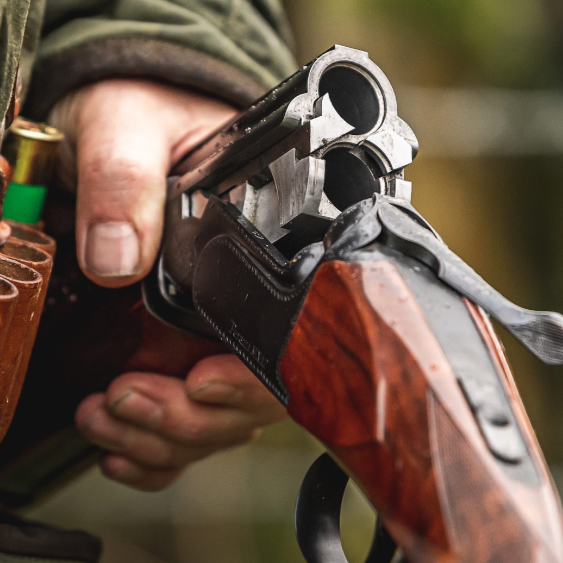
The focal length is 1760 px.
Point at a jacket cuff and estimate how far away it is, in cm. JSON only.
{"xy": [137, 67], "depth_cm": 65.2}
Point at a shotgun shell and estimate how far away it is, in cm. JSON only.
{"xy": [29, 167], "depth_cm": 61.6}
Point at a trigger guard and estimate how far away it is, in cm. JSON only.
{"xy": [329, 547], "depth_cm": 51.8}
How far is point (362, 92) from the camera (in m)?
0.555
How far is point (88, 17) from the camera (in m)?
0.667
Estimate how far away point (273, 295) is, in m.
0.537
